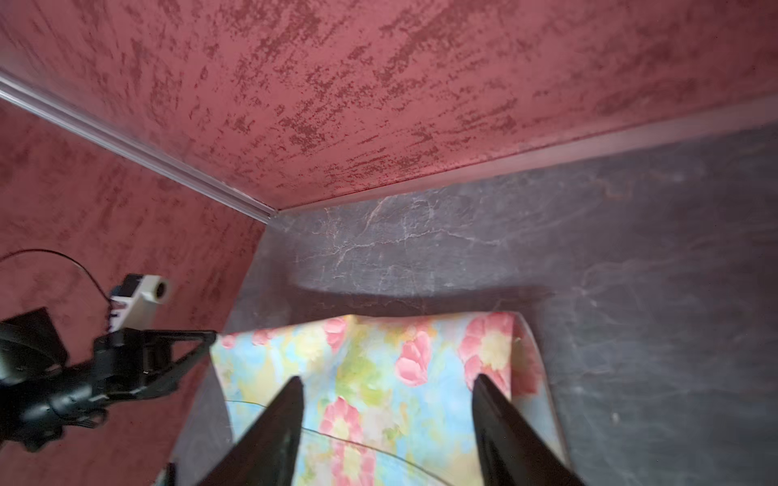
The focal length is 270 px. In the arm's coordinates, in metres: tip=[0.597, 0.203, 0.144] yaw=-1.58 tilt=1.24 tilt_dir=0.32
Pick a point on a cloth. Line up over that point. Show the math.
Cloth: pixel (387, 373)
Spot straight below the gripper: (524, 422)
Offset right in the picture ≈ -0.078 m
Offset up in the picture ≈ 0.030 m
Picture right, in the arm's axes = (cos(yaw), sin(yaw)) = (cos(-1.58), sin(-1.58)) = (-0.009, -1.000)
Picture up, in the arm's axes = (-sin(yaw), cos(yaw)) = (1.000, -0.009)
Move = offset right · picture right + offset up · picture up = -0.078 · (-0.009, -1.000) + 0.030 · (1.000, -0.009) = (0.031, 0.078) m
Goal = tip + move = (0.597, 0.203) + (0.031, 0.078) = (0.628, 0.281) m
Distance to move = √(0.031² + 0.078²) = 0.084 m
Lined up before the move (within 0.02 m)? 0.084 ≥ 0.02, so no
